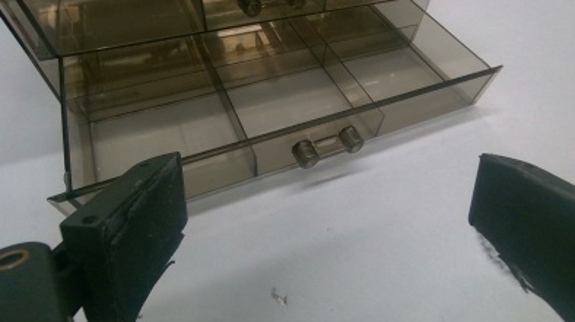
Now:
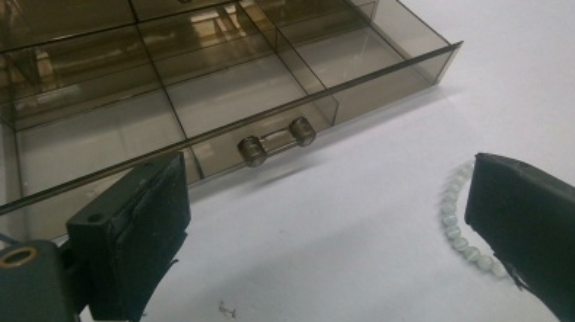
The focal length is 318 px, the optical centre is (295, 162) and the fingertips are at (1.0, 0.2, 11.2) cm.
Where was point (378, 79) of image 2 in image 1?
[420, 96]
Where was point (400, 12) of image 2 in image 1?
[441, 35]
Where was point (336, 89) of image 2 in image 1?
[383, 103]
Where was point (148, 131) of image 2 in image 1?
[205, 130]
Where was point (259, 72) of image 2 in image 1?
[307, 82]
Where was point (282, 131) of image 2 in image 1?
[333, 138]
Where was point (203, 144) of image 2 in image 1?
[261, 145]
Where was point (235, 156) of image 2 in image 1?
[289, 157]
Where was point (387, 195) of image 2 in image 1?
[427, 203]
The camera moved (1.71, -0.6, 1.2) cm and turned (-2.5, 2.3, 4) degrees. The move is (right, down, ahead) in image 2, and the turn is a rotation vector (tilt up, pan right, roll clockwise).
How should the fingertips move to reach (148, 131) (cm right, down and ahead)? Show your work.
Match in image 1: (205, 130)
Lens distortion: small
With the camera's turn undone = (205, 130) rotated by (2.5, -2.3, -4) degrees = (188, 122)
Parallax in x = 188 − 148 = 40 px
Pixels from centre = 188 − 295 = -107 px
Depth = (focal length × move right − pixels from centre × move ahead) / parallax = (318 × 1.71 − (-107) × 1.2) / 40 = (543.78 − (-128.4)) / 40 = 672.18 / 40 = 16.8 cm
Right of the camera = (x − centre x) × depth / focal length = (148 − 295) × 16.8 / 318 = -7.8 cm
Down from the camera = (y − centre y) × depth / focal length = (131 − 162) × 16.8 / 318 = -1.6 cm
Offset = (right, down, depth) − fingertips = (-7.8, -1.6, 16.8) − (1.0, 0.2, 11.2) = (-8.8, -1.8, 5.6) cm
Would closing now pinch that exact spot? no
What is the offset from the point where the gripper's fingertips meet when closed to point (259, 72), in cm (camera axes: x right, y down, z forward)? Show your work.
Match in image 1: (307, 82)
Lens distortion: small
With the camera's turn undone = (307, 82) rotated by (2.5, -2.3, -4) degrees = (288, 67)
Parallax in x = 288 − 259 = 29 px
Pixels from centre = 288 − 295 = -7 px
Depth = (focal length × move right − pixels from centre × move ahead) / parallax = (318 × 1.71 − (-7) × 1.2) / 29 = (543.78 − (-8.4)) / 29 = 552.18 / 29 = 19.0 cm
Right of the camera = (x − centre x) × depth / focal length = (259 − 295) × 19.0 / 318 = -2.2 cm
Down from the camera = (y − centre y) × depth / focal length = (72 − 162) × 19.0 / 318 = -5.4 cm
Offset = (right, down, depth) − fingertips = (-2.2, -5.4, 19.0) − (1.0, 0.2, 11.2) = (-3.2, -5.6, 7.8) cm
Would closing now pinch that exact spot? no
